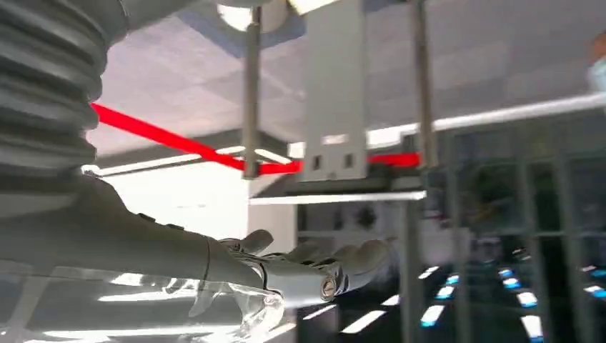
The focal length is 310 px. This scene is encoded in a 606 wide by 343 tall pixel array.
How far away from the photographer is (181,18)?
1653 mm
